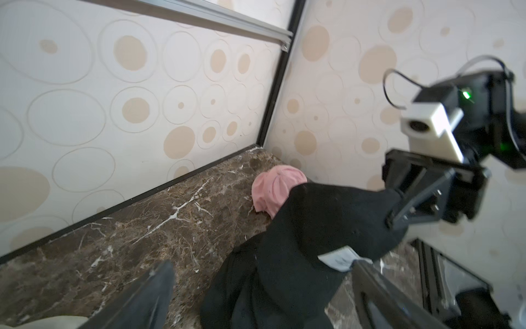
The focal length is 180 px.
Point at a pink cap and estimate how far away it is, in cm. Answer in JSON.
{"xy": [272, 184], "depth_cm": 55.0}
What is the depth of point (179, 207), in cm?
49.9
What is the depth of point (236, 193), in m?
0.601
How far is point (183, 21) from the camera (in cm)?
40.1
